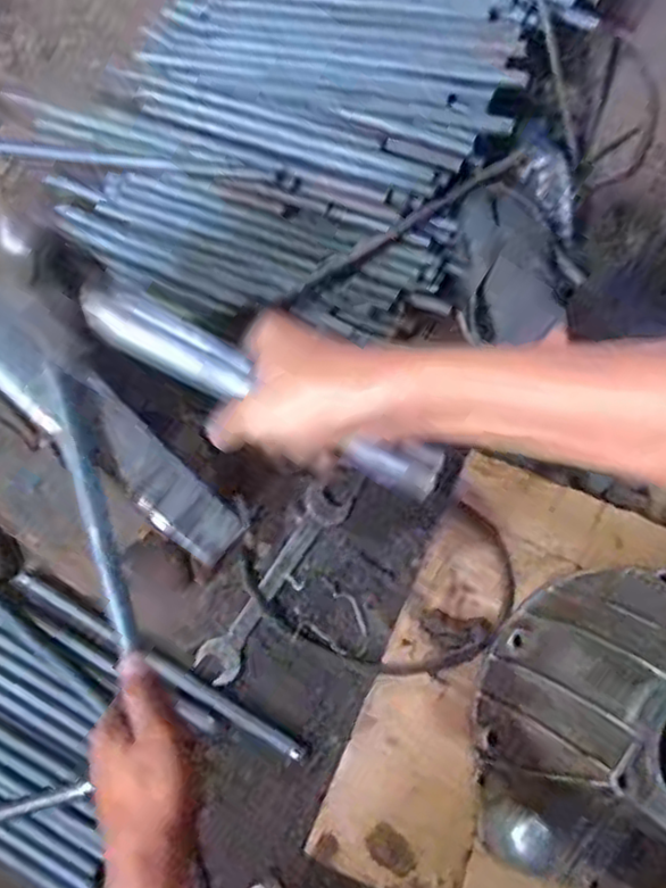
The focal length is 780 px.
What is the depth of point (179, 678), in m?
0.780
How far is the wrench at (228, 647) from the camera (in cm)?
81.6
